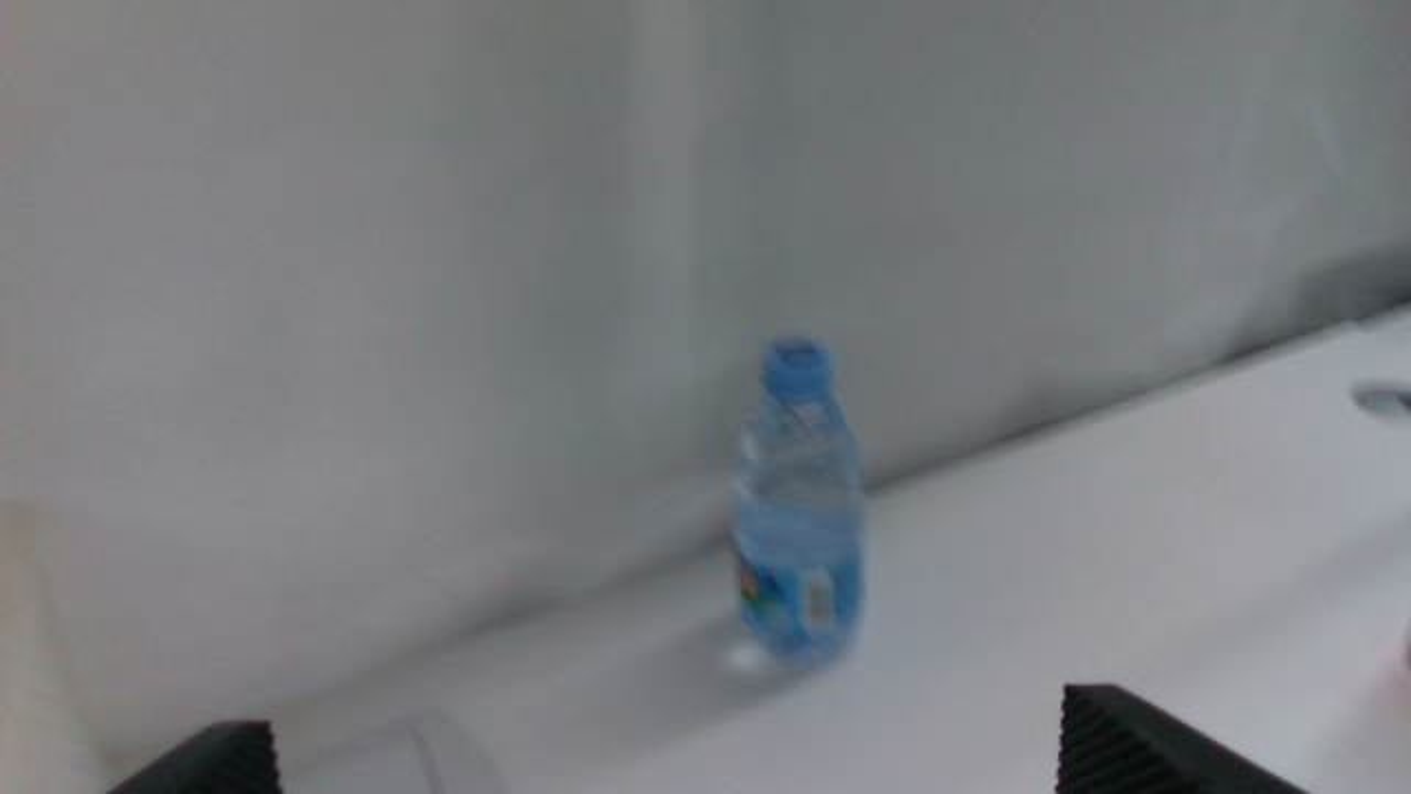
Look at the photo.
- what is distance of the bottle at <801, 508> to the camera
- Estimated at 42.1cm.
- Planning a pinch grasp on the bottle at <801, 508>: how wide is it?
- It's about 5.4cm across.
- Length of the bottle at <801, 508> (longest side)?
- It's about 14.4cm long.
